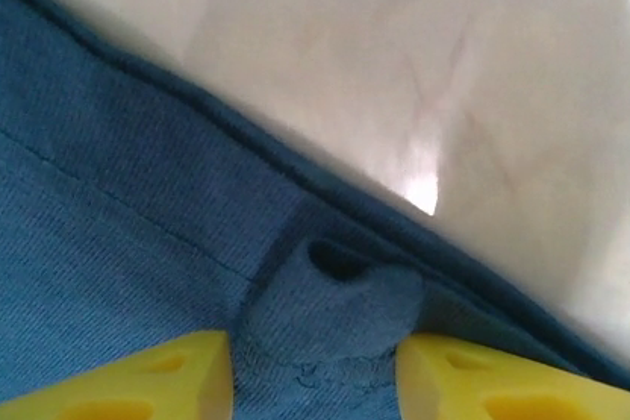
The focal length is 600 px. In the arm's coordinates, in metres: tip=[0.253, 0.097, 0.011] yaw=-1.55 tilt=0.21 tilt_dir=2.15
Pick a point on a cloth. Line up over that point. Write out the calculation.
Cloth: pixel (49, 208)
Spot straight below the gripper: (315, 360)
Gap right in the image ≈ -0.037 m
Gap up in the image ≈ 0.026 m
Image right, in the arm's axes = (cos(yaw), sin(yaw)) = (cos(-1.55), sin(-1.55)) = (0.021, -1.000)
Image up, in the arm's axes = (-sin(yaw), cos(yaw)) = (1.000, 0.021)
Move = gap right × image right + gap up × image up = -0.037 × (0.021, -1.000) + 0.026 × (1.000, 0.021) = (0.025, 0.038) m
Goal = tip + move = (0.253, 0.097) + (0.025, 0.038) = (0.278, 0.135) m
Distance to move = √(0.025² + 0.038²) = 0.045 m
Lined up already (within 0.02 m)? 0.045 ≥ 0.02, so no
